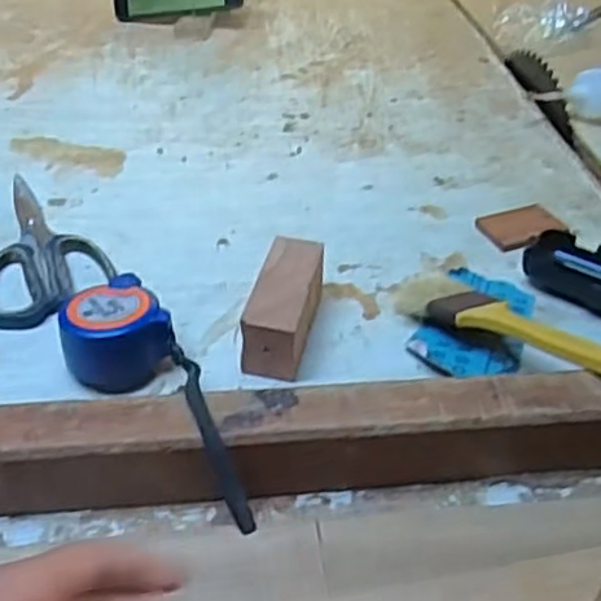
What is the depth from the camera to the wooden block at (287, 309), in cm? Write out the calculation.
Edges: (302, 239), (259, 377)
True size across the line of sight: about 9.3 cm
Size in the image = sqrt((302 - 259)^2 + (377 - 239)^2) = 145 px
Focal length: about 780 px
Distance = focal length * true size / size in the image = 780 * 9.3 / 145 = 50.0 cm
